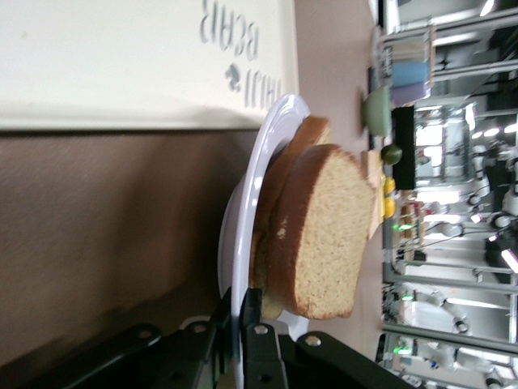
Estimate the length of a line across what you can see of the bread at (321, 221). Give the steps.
Physical size ≈ 9.4 cm
Edges: (301, 314), (338, 147)
Size in pixels = √((338 - 301)² + (314 - 147)²) = 171 px
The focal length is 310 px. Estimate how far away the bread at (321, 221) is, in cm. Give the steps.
Depth = focal length · physical size / size in pixels = 310 · 9.4 / 171 = 17.0 cm
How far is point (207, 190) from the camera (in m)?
0.20
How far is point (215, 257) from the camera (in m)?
0.20
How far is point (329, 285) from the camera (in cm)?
19.2
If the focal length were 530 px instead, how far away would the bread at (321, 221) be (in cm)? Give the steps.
Depth = focal length · physical size / size in pixels = 530 · 9.4 / 171 = 29.1 cm
